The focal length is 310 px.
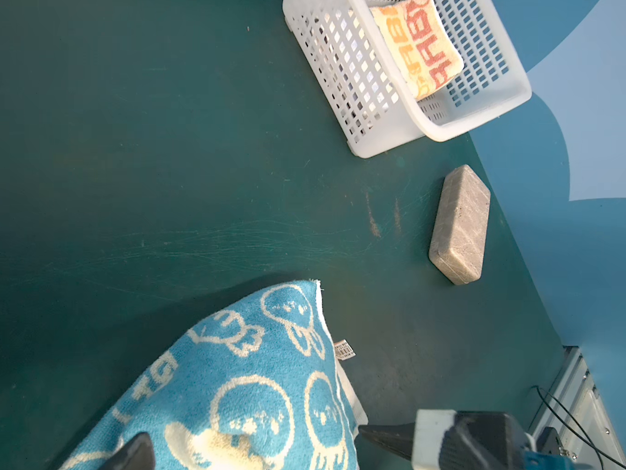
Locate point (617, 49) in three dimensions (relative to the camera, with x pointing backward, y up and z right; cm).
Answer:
(-48.6, 24.2, 42.9)

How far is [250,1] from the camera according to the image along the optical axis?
0.350 metres

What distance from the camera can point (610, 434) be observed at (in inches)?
21.97

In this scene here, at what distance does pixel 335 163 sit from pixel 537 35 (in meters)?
0.443

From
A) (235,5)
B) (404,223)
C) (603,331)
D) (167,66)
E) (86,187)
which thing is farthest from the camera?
(603,331)

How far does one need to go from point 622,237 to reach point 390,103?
49.2 cm

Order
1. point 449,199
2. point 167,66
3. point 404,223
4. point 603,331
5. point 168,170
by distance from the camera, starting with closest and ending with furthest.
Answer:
1. point 168,170
2. point 167,66
3. point 404,223
4. point 449,199
5. point 603,331

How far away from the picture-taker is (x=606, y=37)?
1.610 ft

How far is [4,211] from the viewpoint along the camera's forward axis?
0.175 meters

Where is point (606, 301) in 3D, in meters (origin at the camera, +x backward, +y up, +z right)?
(-0.548, -0.109, 0.503)

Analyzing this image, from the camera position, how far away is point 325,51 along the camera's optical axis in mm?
336

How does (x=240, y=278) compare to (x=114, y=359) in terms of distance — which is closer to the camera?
(x=114, y=359)

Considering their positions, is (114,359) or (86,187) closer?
(114,359)

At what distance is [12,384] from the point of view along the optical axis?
0.500ft

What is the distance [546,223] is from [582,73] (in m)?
0.221

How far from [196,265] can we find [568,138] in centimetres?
61.6

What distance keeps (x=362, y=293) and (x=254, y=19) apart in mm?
295

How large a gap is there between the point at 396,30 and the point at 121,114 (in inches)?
15.55

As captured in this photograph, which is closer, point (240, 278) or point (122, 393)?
point (122, 393)

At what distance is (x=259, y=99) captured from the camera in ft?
1.038

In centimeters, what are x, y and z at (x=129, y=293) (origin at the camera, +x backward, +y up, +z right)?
(-19.8, -3.8, -12.4)

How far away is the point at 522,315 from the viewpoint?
503 mm

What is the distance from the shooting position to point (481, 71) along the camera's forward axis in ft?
1.681
